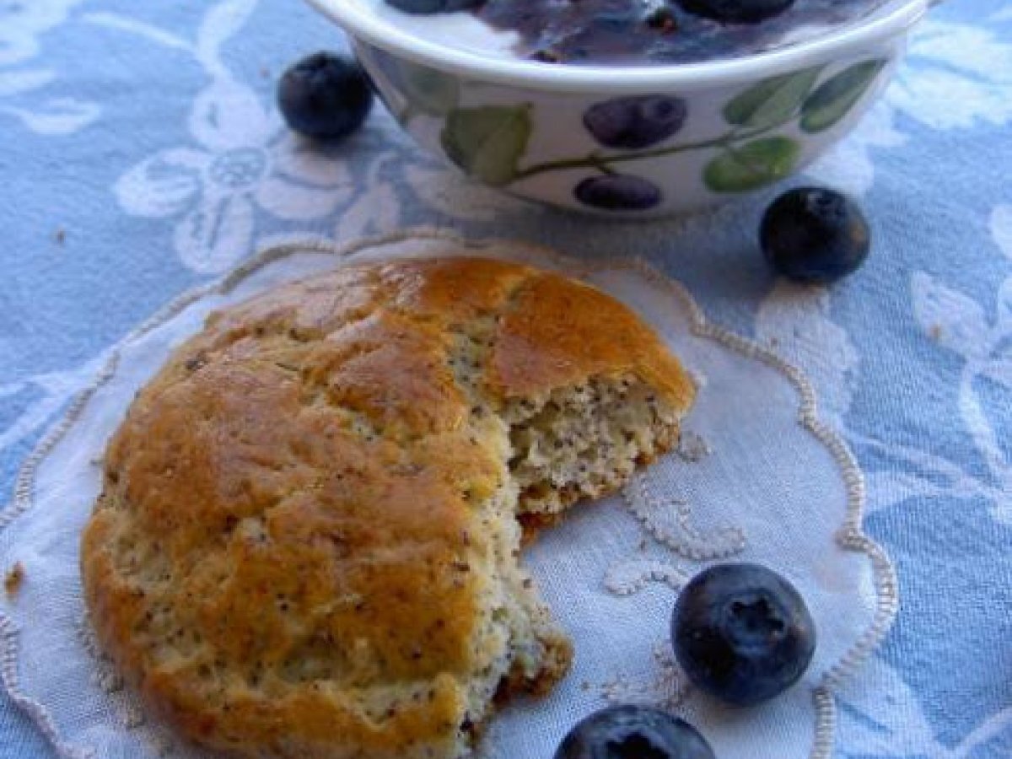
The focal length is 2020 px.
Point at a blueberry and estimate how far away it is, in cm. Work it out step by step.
Position in the image: (742, 632)
Opposite edges: (682, 590), (800, 675)
Apparent span = √((800 − 682)² + (675 − 590)²) = 145 px
True span ≈ 1.5 cm
Distance from the camera = focal length × true span ÷ apparent span = 2020 × 1.5 ÷ 145 = 20.9 cm
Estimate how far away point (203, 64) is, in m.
0.306
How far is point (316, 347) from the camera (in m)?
0.229
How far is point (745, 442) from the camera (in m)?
0.235
